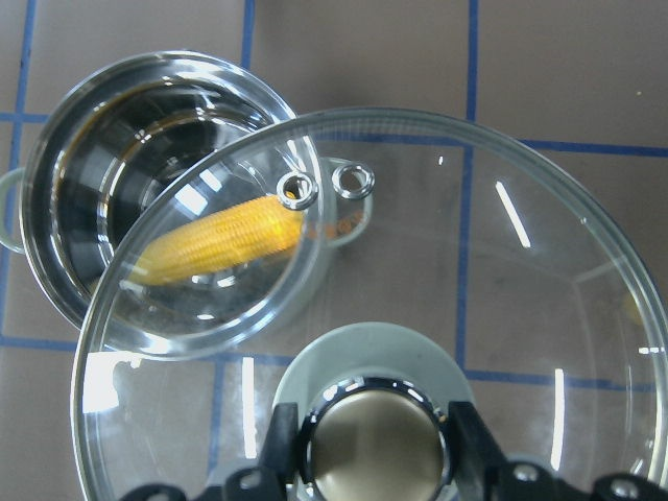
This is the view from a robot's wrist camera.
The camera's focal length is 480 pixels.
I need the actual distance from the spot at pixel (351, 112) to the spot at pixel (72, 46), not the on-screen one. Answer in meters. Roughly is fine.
Around 0.45 m
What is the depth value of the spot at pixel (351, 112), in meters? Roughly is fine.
Around 0.22 m
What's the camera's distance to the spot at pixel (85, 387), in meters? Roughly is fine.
Around 0.21 m
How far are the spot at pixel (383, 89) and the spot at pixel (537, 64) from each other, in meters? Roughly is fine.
Around 0.16 m
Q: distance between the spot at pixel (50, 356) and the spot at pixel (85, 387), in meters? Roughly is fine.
Around 0.35 m
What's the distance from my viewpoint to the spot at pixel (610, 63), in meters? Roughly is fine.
Around 0.50 m
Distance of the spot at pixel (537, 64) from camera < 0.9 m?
Yes
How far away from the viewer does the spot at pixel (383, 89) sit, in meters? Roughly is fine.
Around 0.50 m
